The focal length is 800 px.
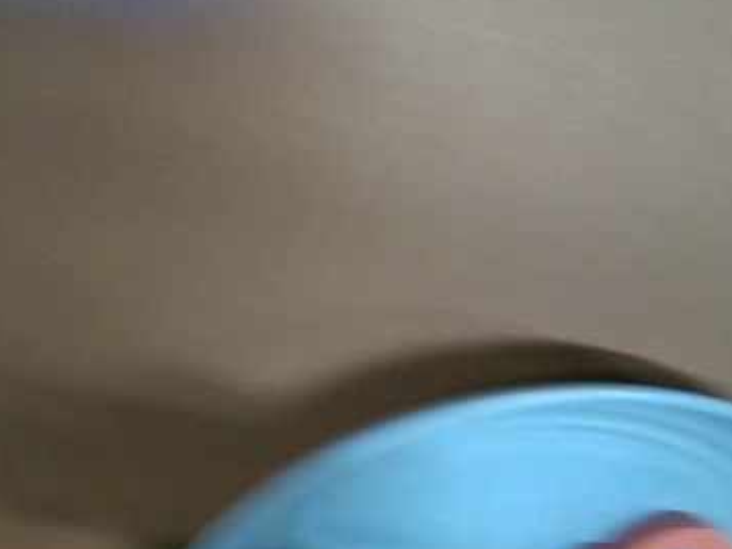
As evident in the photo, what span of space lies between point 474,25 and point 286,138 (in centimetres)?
4.1

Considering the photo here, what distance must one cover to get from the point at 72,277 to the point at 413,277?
0.235 ft

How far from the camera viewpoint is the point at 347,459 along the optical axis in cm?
17.1

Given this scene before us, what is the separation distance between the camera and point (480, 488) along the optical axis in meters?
0.185

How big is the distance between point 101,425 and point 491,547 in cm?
9.7

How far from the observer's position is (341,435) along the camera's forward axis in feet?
0.590

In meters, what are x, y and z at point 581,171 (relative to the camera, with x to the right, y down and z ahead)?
(0.043, -0.020, 0.170)

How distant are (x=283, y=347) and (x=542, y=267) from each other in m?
0.057

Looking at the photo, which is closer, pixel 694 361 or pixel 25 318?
pixel 25 318

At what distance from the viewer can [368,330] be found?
0.174 meters

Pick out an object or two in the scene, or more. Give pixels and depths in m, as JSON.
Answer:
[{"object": "blue plate", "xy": [501, 490], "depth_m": 0.186}]

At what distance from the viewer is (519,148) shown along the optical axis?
167mm

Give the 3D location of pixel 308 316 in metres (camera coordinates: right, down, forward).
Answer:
(-0.013, 0.009, 0.171)

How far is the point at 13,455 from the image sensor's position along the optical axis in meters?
0.170

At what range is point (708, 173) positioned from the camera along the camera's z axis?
17.4 cm

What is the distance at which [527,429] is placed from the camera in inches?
7.04
